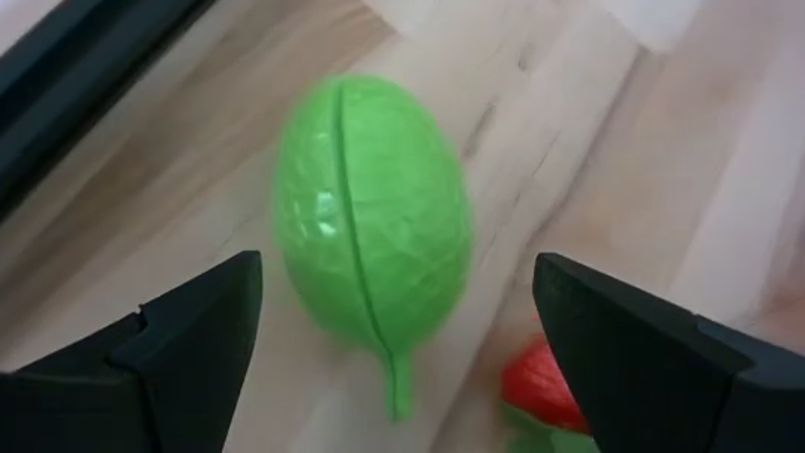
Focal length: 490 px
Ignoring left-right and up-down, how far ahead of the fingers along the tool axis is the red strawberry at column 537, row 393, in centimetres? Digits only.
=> 0.9
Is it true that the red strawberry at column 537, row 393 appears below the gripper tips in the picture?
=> yes
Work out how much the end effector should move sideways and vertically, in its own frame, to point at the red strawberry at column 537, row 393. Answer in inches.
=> 1.6 to the right, 1.7 down
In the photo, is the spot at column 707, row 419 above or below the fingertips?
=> below
